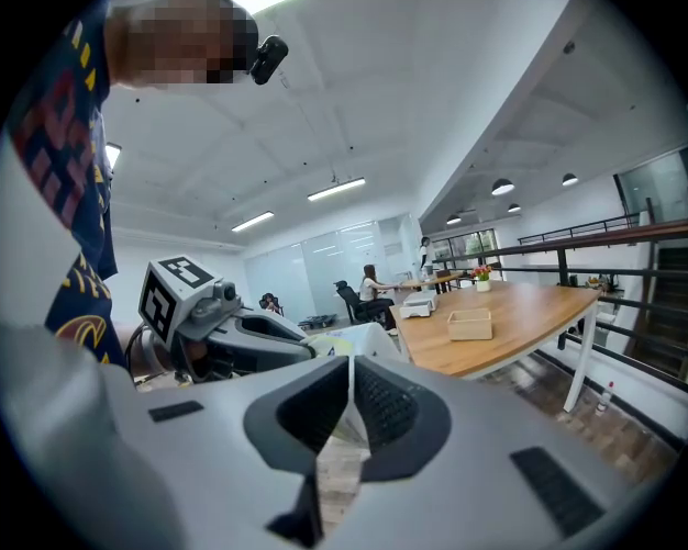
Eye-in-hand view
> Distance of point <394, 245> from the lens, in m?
About 4.3m from the camera.
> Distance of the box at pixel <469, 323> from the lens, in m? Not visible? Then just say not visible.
The camera is 0.5m from the box at pixel <469, 323>.
